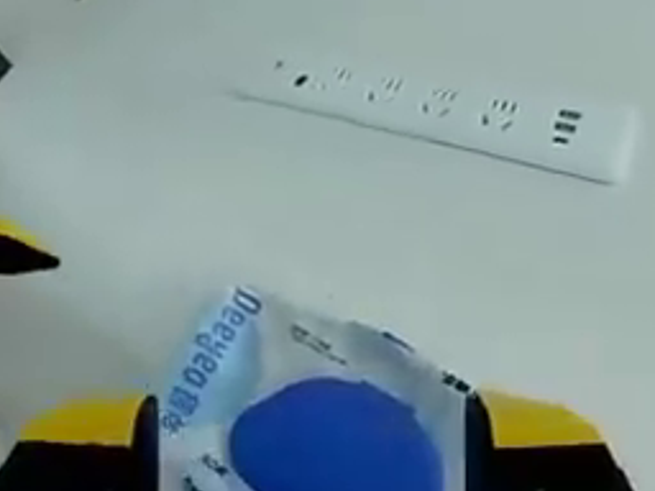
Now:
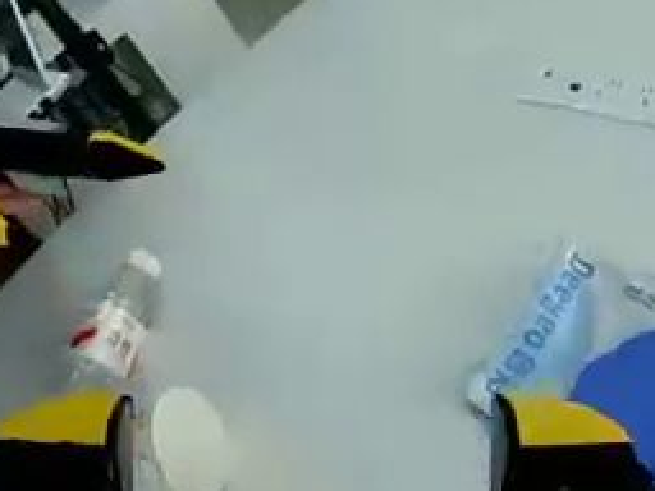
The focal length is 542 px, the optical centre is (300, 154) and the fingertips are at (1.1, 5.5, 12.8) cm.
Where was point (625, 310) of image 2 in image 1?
[291, 353]
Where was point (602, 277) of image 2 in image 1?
[268, 315]
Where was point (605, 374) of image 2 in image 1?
[259, 423]
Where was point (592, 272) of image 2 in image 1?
[258, 308]
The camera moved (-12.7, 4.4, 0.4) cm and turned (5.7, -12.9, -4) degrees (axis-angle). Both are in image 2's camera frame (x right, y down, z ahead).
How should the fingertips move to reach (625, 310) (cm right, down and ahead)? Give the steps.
Same point in image 1: (291, 353)
Lens distortion: too large to triangulate
Depth: about 24.1 cm
Right of the camera: about 17.2 cm
Down from the camera: about 8.3 cm
From the fingertips = (right, down, depth) - fingertips = (17.2, 8.3, 24.1) - (1.1, 5.5, 12.8) = (16.1, 2.8, 11.3) cm
If I closed now, would that point be between the fingertips? no
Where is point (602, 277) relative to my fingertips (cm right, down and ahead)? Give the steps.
Same point in image 1: (268, 315)
Lens distortion: too large to triangulate
Depth: about 25.6 cm
Right of the camera: about 16.4 cm
Down from the camera: about 6.7 cm
From the fingertips = (right, down, depth) - fingertips = (16.4, 6.7, 25.6) - (1.1, 5.5, 12.8) = (15.3, 1.2, 12.8) cm
If I closed now, would that point be between the fingertips? no
